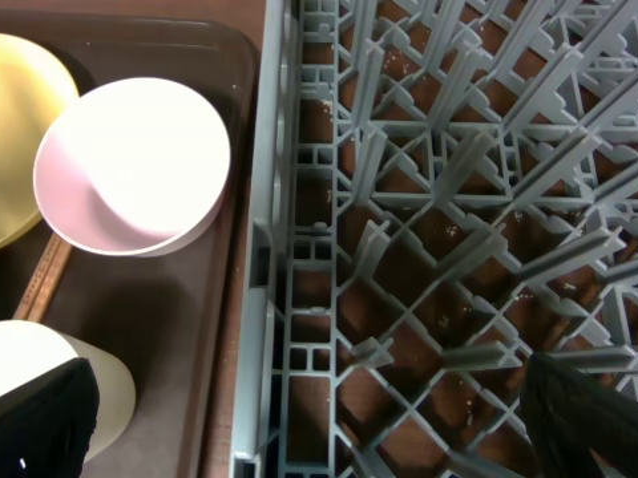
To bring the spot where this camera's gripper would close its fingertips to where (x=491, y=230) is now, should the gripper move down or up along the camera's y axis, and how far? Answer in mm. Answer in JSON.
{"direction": "up", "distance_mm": 40}

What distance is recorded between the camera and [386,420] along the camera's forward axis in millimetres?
252

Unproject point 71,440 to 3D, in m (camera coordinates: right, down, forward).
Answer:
(-0.050, 0.041, 0.085)

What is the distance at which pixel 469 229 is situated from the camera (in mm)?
288

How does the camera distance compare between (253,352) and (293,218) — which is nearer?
(253,352)

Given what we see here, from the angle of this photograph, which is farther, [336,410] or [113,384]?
[336,410]

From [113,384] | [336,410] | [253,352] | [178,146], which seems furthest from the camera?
[178,146]

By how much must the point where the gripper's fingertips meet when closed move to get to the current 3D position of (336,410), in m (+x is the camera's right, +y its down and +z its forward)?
(0.015, 0.065, 0.156)

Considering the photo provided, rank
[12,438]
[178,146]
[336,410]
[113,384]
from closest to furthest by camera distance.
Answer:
[12,438] → [113,384] → [336,410] → [178,146]

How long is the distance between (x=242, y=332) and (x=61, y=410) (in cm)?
9.5

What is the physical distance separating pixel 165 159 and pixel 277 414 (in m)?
0.184

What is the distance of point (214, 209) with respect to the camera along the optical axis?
9.82 inches

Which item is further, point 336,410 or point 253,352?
point 336,410

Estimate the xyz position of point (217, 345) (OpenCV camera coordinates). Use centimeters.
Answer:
(-6.3, 6.6, 26.4)

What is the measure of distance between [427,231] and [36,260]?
0.262m

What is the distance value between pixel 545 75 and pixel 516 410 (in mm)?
191

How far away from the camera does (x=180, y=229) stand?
0.941ft

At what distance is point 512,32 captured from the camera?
0.291 metres

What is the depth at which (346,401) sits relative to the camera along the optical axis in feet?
0.842

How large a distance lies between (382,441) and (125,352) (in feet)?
0.534

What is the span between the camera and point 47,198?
0.245 m

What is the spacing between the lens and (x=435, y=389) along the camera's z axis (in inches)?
10.08

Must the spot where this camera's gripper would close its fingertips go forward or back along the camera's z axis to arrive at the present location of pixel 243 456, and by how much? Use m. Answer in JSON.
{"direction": "forward", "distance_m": 0.066}

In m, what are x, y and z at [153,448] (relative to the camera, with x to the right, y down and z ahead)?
(-0.097, 0.122, 0.246)

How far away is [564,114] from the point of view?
0.305 metres

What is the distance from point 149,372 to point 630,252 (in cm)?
30.9

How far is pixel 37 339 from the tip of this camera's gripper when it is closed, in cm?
15.2
